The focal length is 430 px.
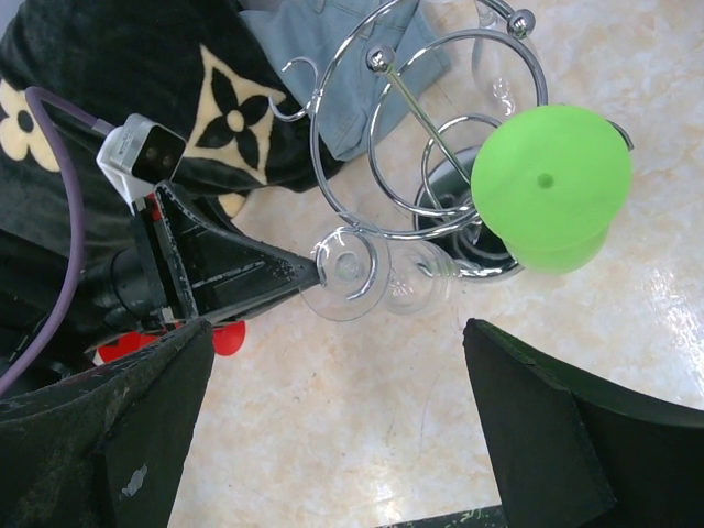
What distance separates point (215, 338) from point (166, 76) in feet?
1.14

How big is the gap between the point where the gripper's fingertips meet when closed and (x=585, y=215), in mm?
141

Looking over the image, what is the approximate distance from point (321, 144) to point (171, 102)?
0.18 meters

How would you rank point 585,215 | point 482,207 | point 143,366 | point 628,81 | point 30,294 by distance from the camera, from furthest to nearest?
1. point 628,81
2. point 30,294
3. point 482,207
4. point 585,215
5. point 143,366

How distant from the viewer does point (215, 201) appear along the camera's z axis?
341mm

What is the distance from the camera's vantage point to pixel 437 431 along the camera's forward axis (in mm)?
472

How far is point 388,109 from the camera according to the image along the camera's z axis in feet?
1.66

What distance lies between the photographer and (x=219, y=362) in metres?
0.62

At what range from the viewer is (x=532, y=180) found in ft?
0.73

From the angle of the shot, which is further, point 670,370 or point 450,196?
point 450,196

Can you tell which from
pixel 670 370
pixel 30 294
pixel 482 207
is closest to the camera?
pixel 482 207

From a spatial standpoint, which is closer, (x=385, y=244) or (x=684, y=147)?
(x=385, y=244)

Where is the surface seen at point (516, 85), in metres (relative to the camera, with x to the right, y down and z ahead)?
(0.176, -0.195, 0.458)

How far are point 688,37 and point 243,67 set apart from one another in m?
0.45

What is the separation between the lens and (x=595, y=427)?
73 millimetres

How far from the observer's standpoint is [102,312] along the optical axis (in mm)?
296

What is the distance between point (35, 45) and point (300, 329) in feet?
1.44

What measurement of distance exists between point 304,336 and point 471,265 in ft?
0.77

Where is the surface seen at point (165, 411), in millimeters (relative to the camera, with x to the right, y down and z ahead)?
(-47, 36, 108)

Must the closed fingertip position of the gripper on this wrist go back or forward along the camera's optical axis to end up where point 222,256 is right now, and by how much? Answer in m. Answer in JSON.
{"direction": "forward", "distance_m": 0.125}

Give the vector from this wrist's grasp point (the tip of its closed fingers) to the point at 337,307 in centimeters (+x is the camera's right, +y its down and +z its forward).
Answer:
(-0.5, 0.5, 12.0)

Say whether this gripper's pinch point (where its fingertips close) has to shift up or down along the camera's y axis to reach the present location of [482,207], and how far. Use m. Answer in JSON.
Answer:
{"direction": "up", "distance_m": 0.053}

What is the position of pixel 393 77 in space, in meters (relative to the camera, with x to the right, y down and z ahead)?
(0.020, -0.092, 0.207)

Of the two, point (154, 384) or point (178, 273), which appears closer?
point (154, 384)

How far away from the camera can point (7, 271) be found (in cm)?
25.0

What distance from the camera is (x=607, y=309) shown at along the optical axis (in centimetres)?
40.9

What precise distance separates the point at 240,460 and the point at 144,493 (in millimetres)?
549
